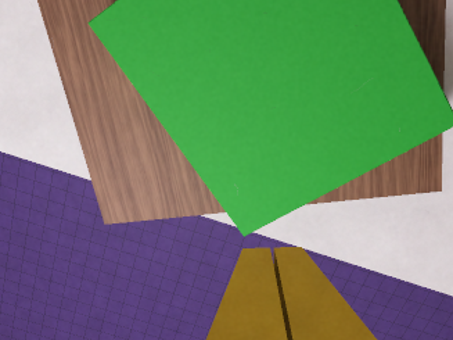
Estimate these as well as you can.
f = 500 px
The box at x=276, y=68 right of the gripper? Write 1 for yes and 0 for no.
1
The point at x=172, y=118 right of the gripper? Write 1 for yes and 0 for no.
0
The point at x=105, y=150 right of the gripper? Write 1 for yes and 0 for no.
0
